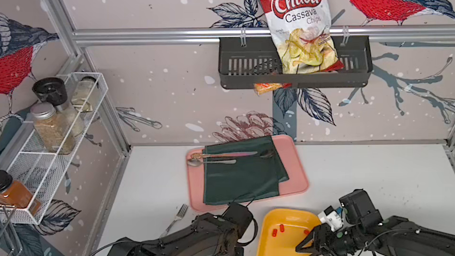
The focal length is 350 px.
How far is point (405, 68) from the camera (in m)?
1.091
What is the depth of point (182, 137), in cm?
125.9
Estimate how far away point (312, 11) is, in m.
0.852
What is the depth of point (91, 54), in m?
1.010
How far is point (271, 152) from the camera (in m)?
1.186
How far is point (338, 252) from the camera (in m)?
0.798
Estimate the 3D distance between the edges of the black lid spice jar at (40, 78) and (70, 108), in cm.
8.6
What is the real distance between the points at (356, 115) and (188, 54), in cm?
59.6
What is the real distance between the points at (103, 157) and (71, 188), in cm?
21.6
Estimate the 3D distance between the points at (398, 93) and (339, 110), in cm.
20.2
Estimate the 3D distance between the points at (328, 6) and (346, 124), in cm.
45.1
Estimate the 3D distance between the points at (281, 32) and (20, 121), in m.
0.645
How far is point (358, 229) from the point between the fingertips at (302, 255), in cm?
19.7
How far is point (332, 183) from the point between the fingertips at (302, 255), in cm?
31.9
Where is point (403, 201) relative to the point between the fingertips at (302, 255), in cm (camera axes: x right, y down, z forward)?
33.4, -12.0, 20.4
